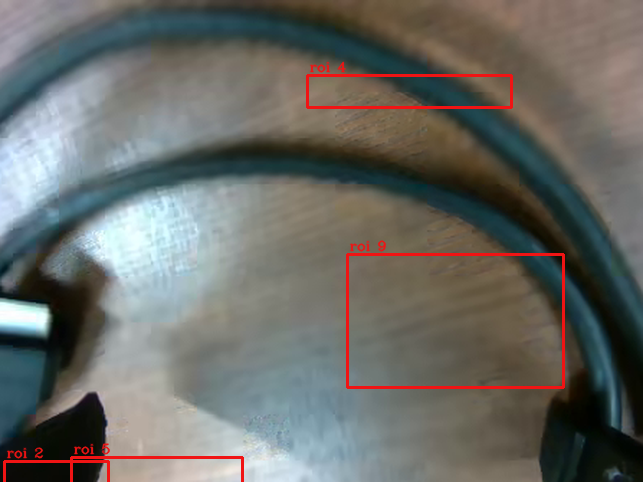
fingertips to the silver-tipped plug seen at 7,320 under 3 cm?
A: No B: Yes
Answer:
A
